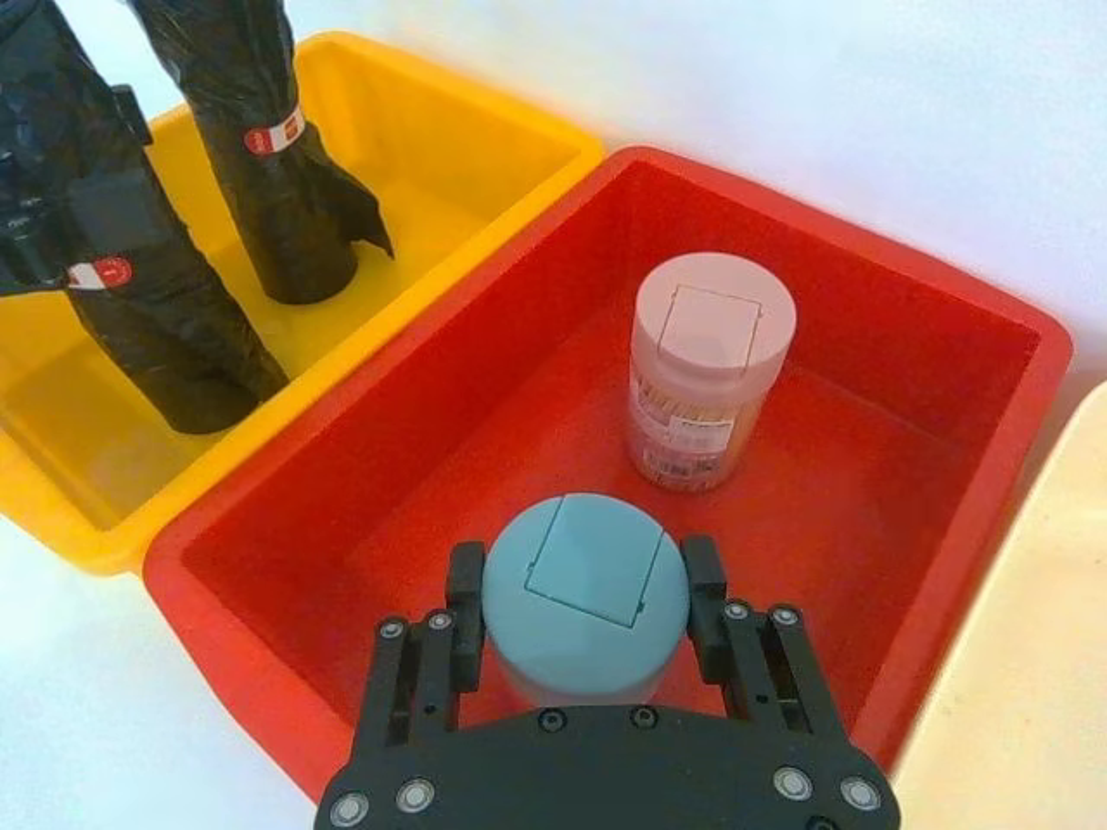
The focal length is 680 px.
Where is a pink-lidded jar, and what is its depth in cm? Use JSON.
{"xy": [710, 370], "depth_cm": 19.9}
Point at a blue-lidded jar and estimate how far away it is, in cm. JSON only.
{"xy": [583, 580], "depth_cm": 14.8}
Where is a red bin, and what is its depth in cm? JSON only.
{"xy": [969, 346], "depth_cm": 23.7}
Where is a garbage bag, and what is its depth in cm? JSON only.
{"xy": [262, 173], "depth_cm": 26.4}
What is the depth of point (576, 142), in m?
0.29
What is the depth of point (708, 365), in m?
0.20
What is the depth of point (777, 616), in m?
0.14
